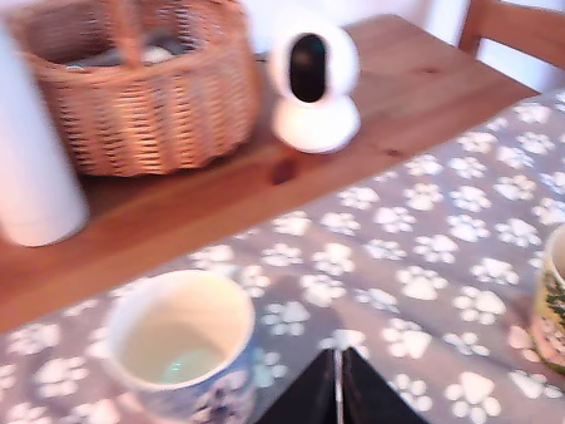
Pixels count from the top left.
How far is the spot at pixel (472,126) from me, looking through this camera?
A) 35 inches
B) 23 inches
B)
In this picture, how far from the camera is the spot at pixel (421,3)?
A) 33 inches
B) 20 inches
A)
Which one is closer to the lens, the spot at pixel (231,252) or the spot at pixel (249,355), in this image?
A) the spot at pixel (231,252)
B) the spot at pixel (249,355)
B)
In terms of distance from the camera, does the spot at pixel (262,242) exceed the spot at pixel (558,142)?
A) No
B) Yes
A)
